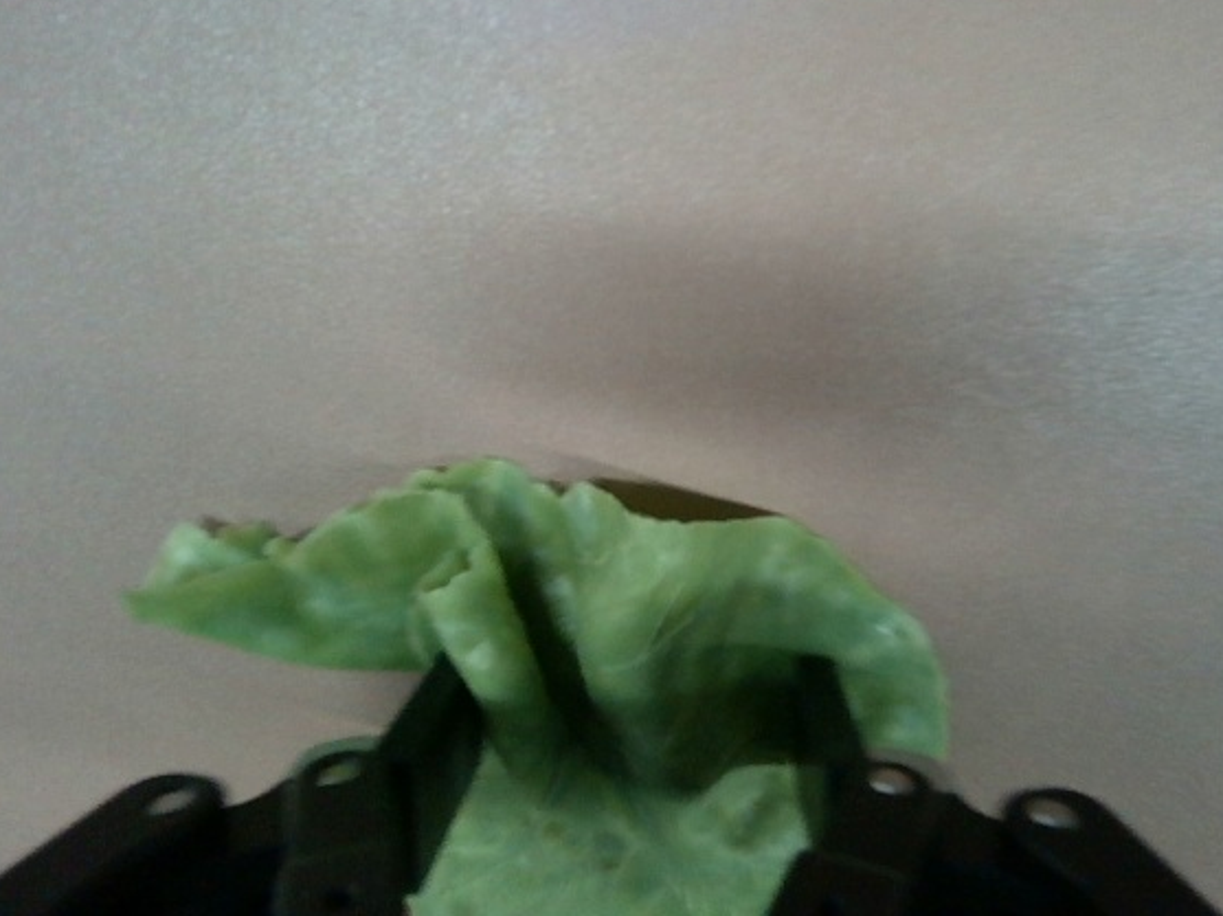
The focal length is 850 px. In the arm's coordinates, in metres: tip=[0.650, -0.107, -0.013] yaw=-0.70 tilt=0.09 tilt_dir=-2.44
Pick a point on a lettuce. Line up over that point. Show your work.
Lettuce: at (607, 686)
Going straight down, the gripper lands at: (636, 720)
Offset right in the image ≈ -0.002 m
Offset up in the image ≈ 0.024 m
Image right, in the arm's axes = (cos(yaw), sin(yaw)) = (cos(-0.70), sin(-0.70)) = (0.765, -0.644)
Image up, in the arm's axes = (-sin(yaw), cos(yaw)) = (0.644, 0.765)
Move = offset right × image right + offset up × image up = -0.002 × (0.765, -0.644) + 0.024 × (0.644, 0.765) = (0.014, 0.020) m
Target = tip + move = (0.650, -0.107) + (0.014, 0.020) = (0.664, -0.087) m
Length of the move = √(0.014² + 0.020²) = 0.024 m
Lined up to begin with (within 0.02 m)? 0.024 ≥ 0.02, so no
